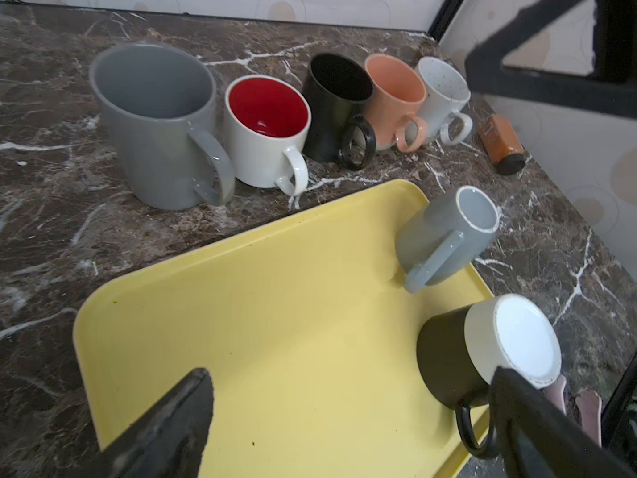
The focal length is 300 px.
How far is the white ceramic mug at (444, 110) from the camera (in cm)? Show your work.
Real size ≈ 12.4 cm
Edges: (442, 60), (446, 144)
Size in pixels = √((446 − 442)² + (144 − 60)²) = 84 px
Distance from the camera = focal length × real size ÷ size in pixels = 300 × 12.4 ÷ 84 = 44.3 cm
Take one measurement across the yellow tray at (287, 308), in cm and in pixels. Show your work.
Real size ≈ 29.3 cm
Edges: (73, 331), (417, 331)
Size in pixels = 417 − 73 = 344 px
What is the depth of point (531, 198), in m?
0.540
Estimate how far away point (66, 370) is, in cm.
21.2
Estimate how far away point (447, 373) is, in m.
0.277
